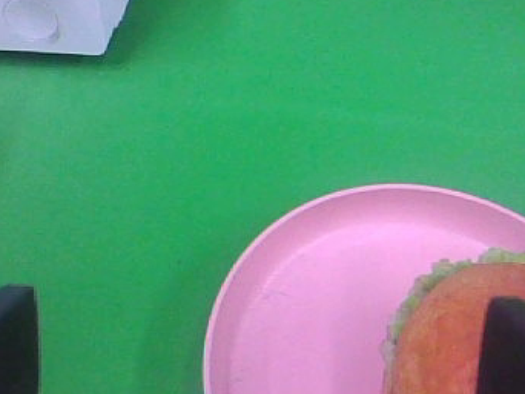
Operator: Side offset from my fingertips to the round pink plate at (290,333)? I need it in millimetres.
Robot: right by 16
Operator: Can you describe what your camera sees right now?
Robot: I see a bright green surface with a round pink plate at the lower right, holding what looks like a toy burger with a ruffled green layer. Part of a white object shows at the top left. Dark gripper fingers are visible at the lower left and right edges.
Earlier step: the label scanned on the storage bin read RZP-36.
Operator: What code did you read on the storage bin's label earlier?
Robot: The label on the storage bin read RZP-36.
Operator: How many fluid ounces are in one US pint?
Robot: 16 fluid ounces
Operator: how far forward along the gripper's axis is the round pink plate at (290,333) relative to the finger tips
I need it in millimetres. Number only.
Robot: 213
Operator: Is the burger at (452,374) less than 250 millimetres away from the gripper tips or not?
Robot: Yes
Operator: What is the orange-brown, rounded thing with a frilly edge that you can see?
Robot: It looks like a toy burger or sandwich.
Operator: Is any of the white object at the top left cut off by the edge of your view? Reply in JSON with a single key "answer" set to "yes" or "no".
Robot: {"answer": "yes"}
